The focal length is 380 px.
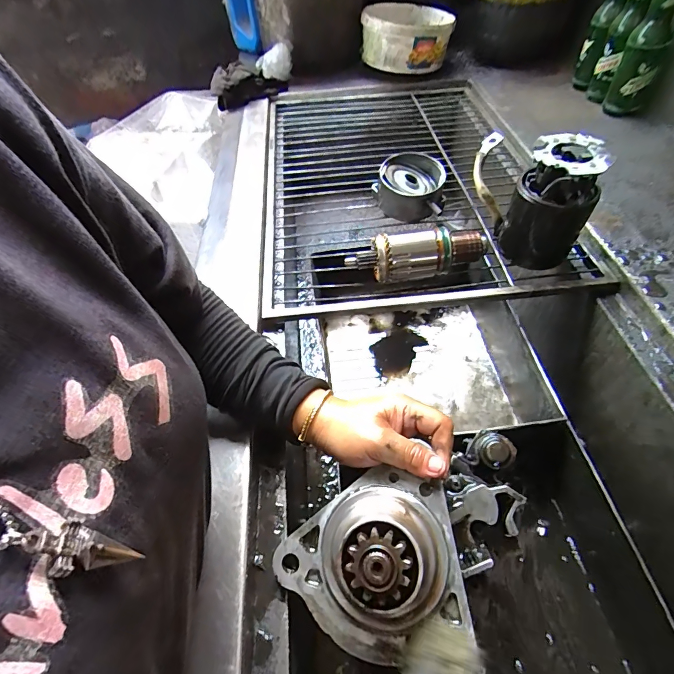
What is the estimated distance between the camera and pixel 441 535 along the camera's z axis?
0.280 m

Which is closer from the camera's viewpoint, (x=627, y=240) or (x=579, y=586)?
(x=579, y=586)

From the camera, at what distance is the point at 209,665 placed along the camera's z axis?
0.843 ft

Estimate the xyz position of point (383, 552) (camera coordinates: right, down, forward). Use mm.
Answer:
(29, 135, 242)

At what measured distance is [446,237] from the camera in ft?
1.507

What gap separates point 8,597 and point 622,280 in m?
0.575

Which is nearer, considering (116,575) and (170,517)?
(116,575)

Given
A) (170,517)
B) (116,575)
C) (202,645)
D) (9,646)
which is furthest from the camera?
(202,645)

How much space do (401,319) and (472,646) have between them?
0.496 metres

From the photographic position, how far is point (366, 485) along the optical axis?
30.3 centimetres

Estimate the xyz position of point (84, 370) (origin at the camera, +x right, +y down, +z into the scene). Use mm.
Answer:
(-104, 14, 158)

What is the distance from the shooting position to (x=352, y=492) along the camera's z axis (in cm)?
30.6

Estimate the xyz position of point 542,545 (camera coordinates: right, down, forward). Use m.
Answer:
(0.242, 0.245, 0.453)

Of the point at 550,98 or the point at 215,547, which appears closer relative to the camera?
the point at 215,547

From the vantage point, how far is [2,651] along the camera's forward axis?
11.4cm

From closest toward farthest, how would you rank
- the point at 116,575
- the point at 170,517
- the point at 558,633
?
the point at 116,575
the point at 170,517
the point at 558,633

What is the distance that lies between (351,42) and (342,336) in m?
0.657

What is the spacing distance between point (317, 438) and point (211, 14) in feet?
4.705

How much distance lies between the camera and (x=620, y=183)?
552 millimetres

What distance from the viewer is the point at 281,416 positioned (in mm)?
325

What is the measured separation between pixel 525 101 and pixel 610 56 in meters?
0.162

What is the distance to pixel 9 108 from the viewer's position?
0.159 meters

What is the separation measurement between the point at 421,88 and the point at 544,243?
542mm
